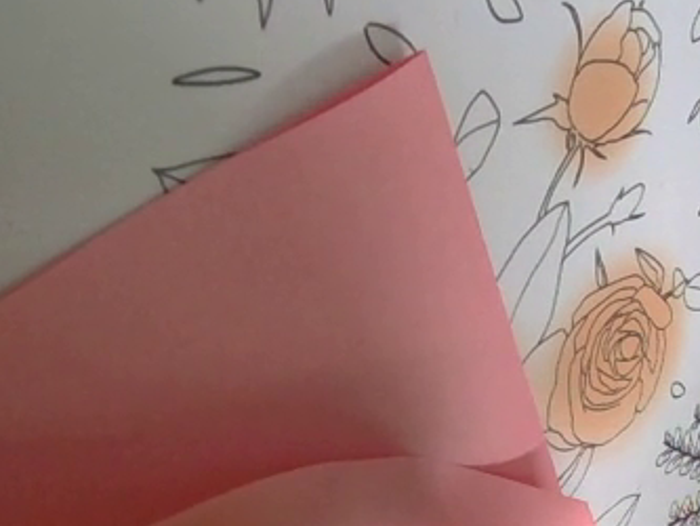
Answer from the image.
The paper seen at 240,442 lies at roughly 3.2 in from the camera.
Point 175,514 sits 3.0 in from the camera.
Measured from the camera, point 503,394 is 4.0 in away.
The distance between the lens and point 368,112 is 3.2 in.
